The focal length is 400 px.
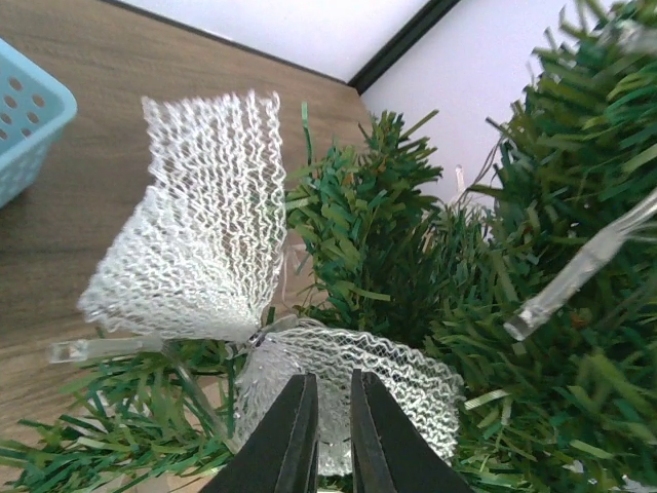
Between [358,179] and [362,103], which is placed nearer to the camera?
[358,179]

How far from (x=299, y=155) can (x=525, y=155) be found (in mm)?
465

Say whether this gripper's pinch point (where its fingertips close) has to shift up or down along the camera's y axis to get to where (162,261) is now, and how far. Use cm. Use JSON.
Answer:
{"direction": "up", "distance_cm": 3.2}

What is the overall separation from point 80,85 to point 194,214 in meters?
0.36

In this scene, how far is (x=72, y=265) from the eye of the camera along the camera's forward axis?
0.960 feet

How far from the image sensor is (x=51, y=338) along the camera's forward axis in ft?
0.86

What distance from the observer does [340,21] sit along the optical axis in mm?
676

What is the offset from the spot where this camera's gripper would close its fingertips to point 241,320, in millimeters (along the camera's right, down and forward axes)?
(-24, -16, 11)

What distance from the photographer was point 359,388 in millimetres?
83

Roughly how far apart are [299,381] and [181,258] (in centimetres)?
4.3

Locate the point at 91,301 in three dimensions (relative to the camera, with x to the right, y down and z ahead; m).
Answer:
(-0.058, 0.012, 0.097)

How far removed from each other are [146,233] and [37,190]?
27.1 centimetres

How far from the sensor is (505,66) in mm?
679

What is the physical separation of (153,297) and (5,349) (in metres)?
0.22

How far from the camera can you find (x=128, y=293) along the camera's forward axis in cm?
9.8

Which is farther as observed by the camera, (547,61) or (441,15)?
(441,15)

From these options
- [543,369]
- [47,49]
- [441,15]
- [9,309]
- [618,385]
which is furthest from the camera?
[441,15]

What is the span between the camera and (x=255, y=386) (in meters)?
0.11

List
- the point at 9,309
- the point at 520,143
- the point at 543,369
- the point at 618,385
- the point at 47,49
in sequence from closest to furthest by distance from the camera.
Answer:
the point at 618,385, the point at 543,369, the point at 520,143, the point at 9,309, the point at 47,49

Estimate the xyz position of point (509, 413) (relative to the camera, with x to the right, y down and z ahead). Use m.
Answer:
(0.045, 0.041, 0.100)

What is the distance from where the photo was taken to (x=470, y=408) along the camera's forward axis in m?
0.10

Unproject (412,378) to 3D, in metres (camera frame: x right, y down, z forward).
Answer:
(0.021, 0.033, 0.104)

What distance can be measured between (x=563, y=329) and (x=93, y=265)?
0.32 metres

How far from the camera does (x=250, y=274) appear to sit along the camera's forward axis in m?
0.11

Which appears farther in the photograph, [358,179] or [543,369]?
[358,179]

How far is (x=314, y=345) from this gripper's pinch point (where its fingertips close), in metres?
0.01

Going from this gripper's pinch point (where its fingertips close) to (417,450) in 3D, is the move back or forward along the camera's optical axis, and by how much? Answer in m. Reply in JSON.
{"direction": "back", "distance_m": 0.036}
